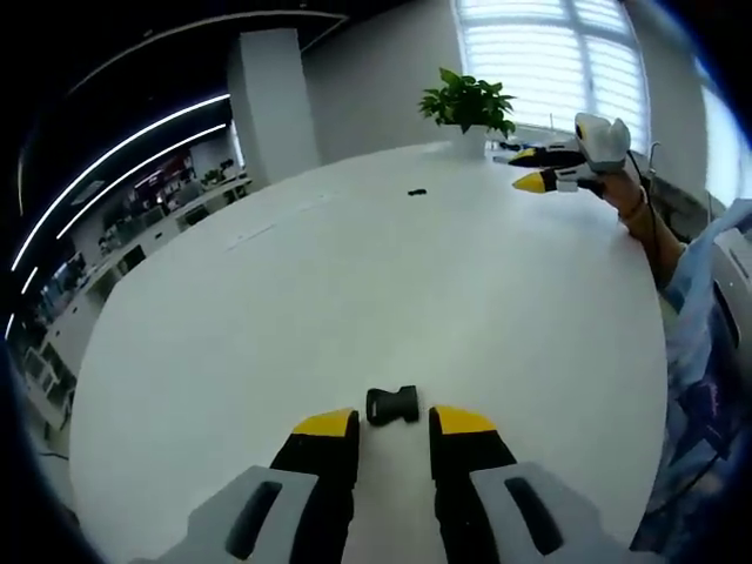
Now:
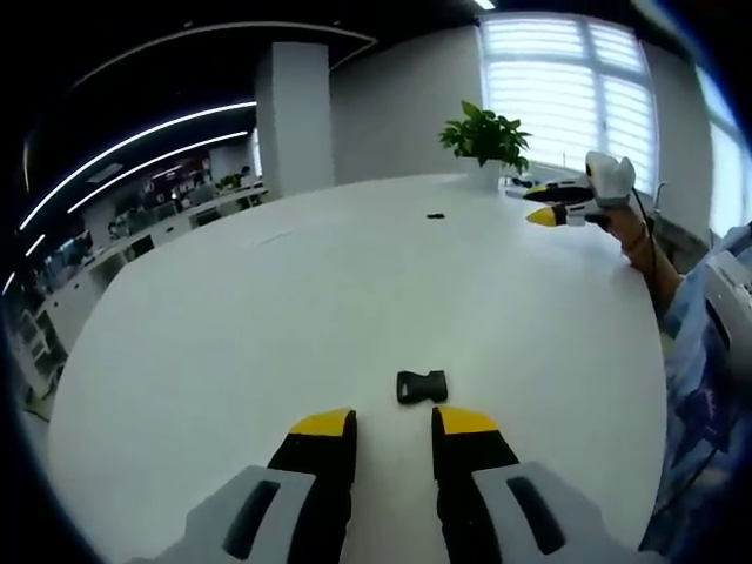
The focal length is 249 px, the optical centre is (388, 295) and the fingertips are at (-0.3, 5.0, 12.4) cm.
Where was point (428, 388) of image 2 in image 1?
[399, 406]
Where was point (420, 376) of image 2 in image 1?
[389, 393]
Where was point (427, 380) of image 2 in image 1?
[397, 396]
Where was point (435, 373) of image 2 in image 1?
[406, 388]
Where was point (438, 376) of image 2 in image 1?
[410, 392]
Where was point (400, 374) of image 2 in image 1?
[369, 391]
